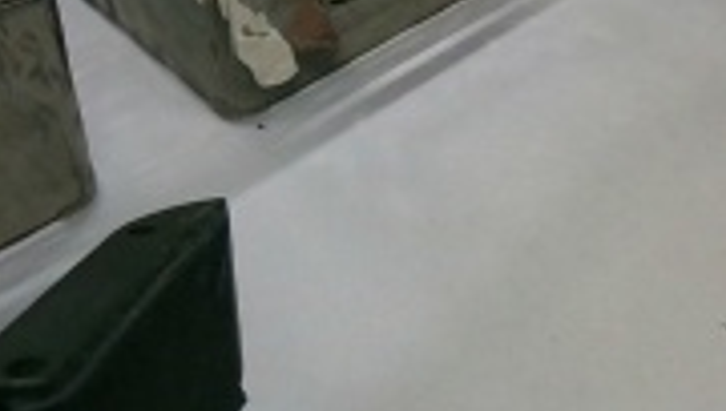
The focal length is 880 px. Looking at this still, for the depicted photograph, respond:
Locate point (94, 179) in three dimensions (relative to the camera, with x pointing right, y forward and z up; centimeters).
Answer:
(-7.5, 26.5, 0.8)

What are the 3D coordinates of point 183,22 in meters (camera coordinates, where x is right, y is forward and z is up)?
(-0.053, 0.277, 0.056)

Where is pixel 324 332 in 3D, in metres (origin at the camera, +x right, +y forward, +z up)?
(-0.009, 0.244, -0.034)

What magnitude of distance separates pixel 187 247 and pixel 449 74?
0.766 ft

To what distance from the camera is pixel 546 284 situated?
0.256m

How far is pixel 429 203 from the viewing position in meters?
0.274

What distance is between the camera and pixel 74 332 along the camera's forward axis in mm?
76

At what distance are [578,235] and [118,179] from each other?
0.461 feet

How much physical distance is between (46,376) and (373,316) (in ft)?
0.592

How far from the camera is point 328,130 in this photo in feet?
0.959

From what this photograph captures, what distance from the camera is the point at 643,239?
26.8cm

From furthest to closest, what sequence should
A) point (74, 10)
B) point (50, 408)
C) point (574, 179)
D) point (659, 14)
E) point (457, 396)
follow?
point (659, 14)
point (74, 10)
point (574, 179)
point (457, 396)
point (50, 408)

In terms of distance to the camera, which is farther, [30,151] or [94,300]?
[30,151]

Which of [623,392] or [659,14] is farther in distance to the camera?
[659,14]

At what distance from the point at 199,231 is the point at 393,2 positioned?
8.88 inches

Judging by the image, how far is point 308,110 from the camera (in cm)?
29.7

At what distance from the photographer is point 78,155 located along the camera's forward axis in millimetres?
252

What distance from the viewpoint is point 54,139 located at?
0.241 metres

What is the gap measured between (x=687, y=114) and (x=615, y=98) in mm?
27

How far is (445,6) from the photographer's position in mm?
333

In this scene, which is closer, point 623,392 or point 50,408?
point 50,408

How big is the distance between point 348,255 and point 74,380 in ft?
0.625

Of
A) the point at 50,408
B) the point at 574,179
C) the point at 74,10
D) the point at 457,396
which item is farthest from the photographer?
the point at 74,10
